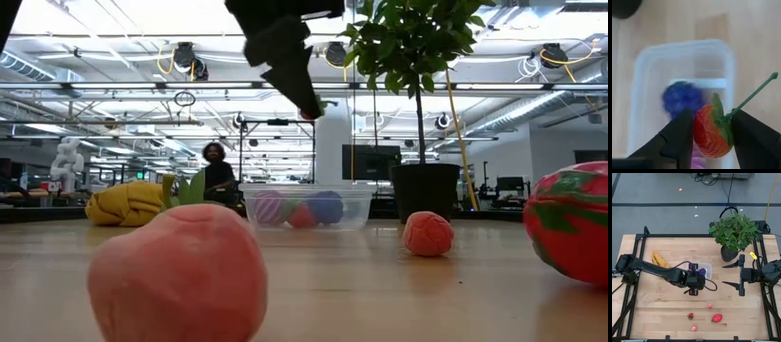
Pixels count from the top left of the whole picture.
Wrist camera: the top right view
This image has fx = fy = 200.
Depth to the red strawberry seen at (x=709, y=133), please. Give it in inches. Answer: It's roughly 3.7 in from the lens.
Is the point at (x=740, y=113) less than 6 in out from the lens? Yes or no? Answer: yes
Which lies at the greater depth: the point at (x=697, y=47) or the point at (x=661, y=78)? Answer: Probably the point at (x=661, y=78).
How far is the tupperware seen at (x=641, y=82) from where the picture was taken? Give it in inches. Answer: Roughly 9.6 in.
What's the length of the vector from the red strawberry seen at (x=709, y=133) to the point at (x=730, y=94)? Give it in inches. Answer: Roughly 6.0 in in a straight line.
